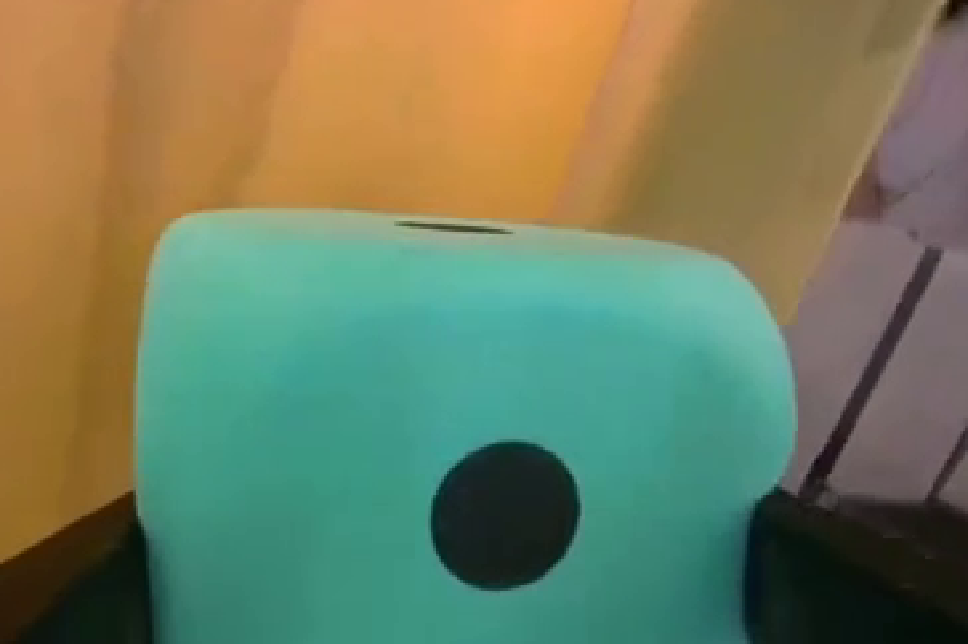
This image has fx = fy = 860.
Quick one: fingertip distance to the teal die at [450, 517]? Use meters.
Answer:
0.019
